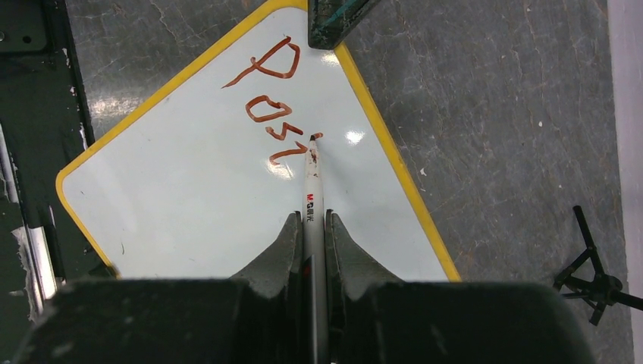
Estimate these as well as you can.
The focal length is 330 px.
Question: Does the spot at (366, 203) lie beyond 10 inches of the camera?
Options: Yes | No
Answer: No

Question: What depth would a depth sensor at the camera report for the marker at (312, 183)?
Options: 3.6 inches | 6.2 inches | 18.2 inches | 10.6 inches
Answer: 6.2 inches

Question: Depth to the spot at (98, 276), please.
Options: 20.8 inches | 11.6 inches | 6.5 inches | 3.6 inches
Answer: 11.6 inches

